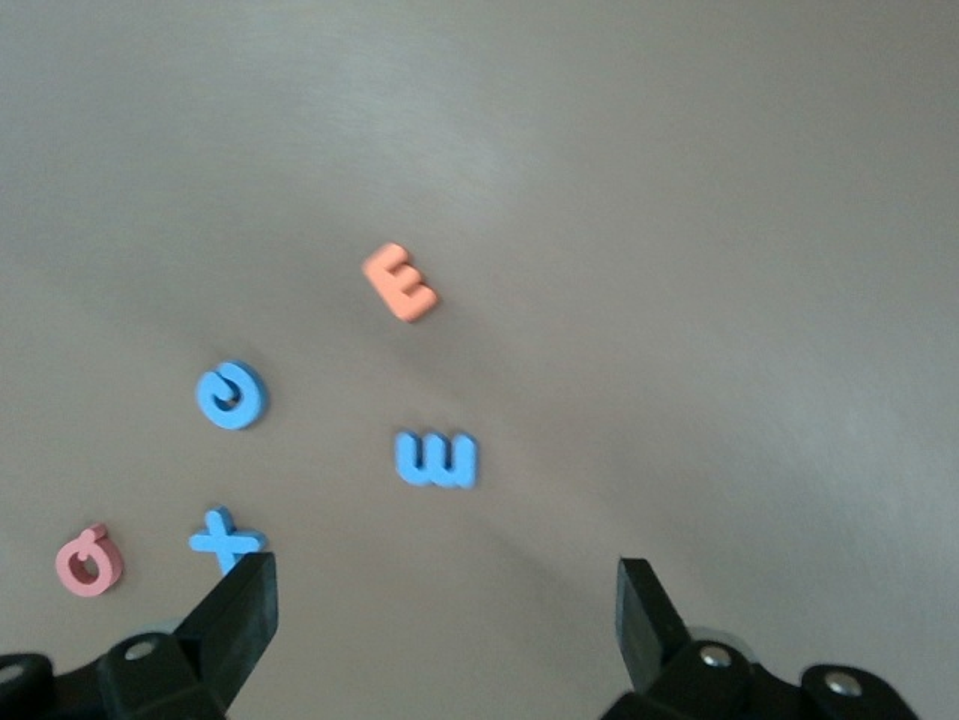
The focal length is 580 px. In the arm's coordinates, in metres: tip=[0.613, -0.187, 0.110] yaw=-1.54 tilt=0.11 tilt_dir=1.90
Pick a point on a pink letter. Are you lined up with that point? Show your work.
Pink letter: at (87, 560)
Spot straight below the gripper: (488, 467)
Error right in the image ~ -0.220 m
Error up in the image ~ -0.057 m
Image right, in the arm's axes = (cos(yaw), sin(yaw)) = (cos(-1.54), sin(-1.54)) = (0.031, -1.000)
Image up, in the arm's axes = (-sin(yaw), cos(yaw)) = (1.000, 0.031)
Move = error right * image right + error up * image up = -0.220 * (0.031, -1.000) + (-0.057) * (1.000, 0.031) = (-0.064, 0.218) m
New position = tip + move = (0.613, -0.187) + (-0.064, 0.218) = (0.549, 0.031) m
Length of the move = sqrt((-0.064)**2 + 0.218**2) = 0.227 m
Lined up (within 0.02 m)? 0.227 >= 0.02, so no
